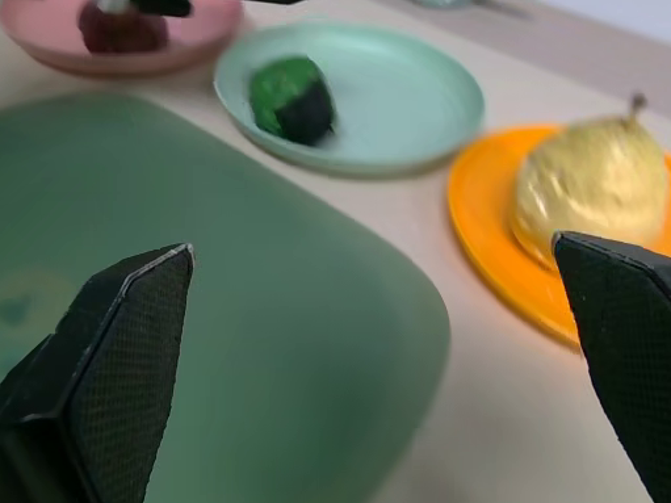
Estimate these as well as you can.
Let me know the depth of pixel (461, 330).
247mm
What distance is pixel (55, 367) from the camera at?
61mm
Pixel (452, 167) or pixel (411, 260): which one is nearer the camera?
pixel (411, 260)
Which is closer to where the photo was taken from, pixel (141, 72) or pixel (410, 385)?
pixel (410, 385)
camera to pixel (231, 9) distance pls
438mm
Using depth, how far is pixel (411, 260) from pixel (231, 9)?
299mm
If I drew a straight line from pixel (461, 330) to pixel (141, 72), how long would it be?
289mm
